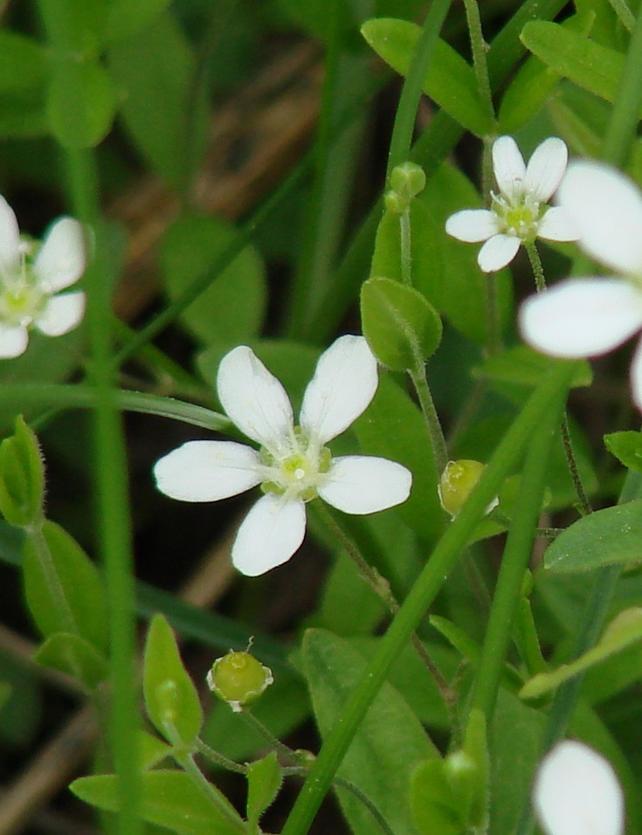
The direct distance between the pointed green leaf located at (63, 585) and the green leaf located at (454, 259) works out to 0.034 meters.
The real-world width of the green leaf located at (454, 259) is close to 0.006 meters.
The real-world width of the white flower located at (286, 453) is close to 0.012 meters.
